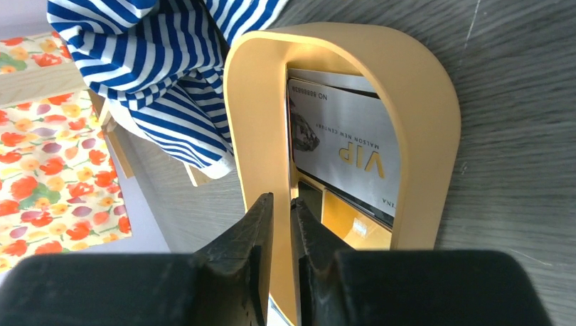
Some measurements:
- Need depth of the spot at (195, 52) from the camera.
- approx. 18.8cm
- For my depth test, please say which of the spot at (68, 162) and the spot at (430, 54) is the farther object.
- the spot at (68, 162)
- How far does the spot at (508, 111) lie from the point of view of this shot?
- approx. 10.0cm
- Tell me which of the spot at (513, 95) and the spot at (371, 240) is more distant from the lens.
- the spot at (371, 240)
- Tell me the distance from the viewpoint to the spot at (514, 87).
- approx. 9.7cm
